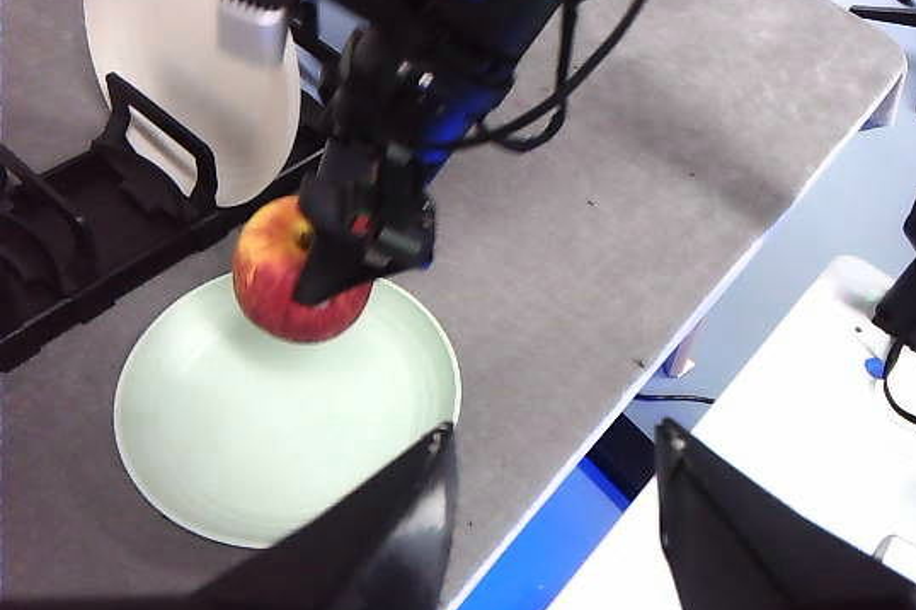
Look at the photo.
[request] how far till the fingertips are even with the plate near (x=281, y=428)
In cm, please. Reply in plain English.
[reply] Projected onto the approach axis, the distance from the fingertips to the plate comes to 32.0 cm.
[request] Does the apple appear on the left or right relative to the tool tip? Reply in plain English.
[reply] Relative to the end effector, the apple falls on the left.
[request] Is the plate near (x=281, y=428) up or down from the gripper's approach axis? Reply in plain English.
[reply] To aim directly at the plate near (x=281, y=428), the end effector must shift, in its own frame, down.
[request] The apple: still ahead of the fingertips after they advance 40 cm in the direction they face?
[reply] No.
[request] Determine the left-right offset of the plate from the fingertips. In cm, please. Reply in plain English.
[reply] The left/right gap between the gripper fingers and the plate measures 17.4 cm left.
